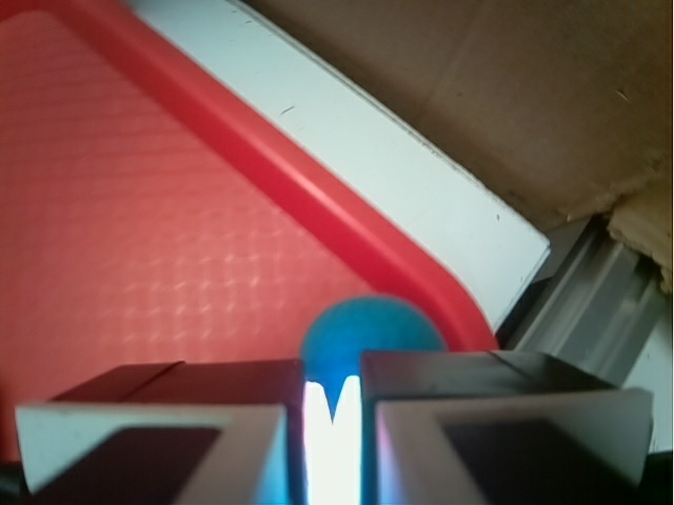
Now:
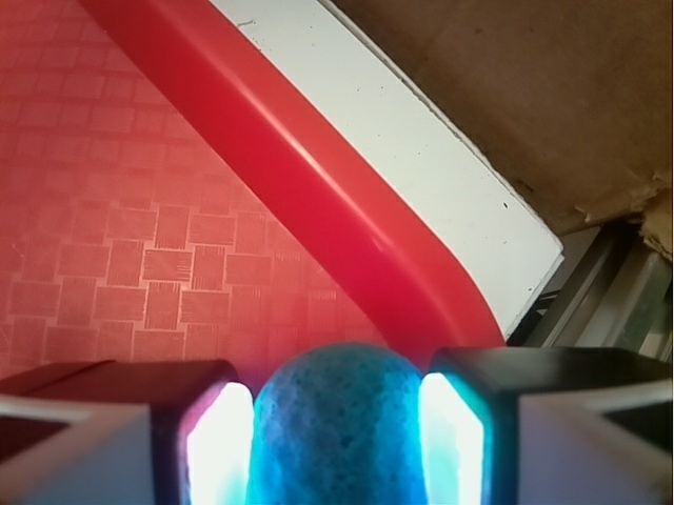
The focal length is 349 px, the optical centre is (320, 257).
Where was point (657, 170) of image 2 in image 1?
[612, 181]
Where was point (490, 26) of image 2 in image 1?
[468, 91]
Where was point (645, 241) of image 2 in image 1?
[610, 234]
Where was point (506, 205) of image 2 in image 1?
[498, 217]
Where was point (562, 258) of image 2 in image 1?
[549, 250]
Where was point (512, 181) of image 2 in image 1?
[504, 195]
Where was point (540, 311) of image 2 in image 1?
[533, 295]
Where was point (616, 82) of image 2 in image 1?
[567, 125]
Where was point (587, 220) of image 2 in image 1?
[568, 219]
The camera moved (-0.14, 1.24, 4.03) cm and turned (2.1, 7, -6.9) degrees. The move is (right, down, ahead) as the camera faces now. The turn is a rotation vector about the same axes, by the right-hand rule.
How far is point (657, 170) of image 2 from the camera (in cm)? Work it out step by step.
Same point in image 1: (612, 181)
Lens distortion: too large to triangulate
Depth ≈ 8.0 cm
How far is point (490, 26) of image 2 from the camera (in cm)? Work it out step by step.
Same point in image 1: (468, 91)
Lens distortion: too large to triangulate
Depth ≈ 8.6 cm
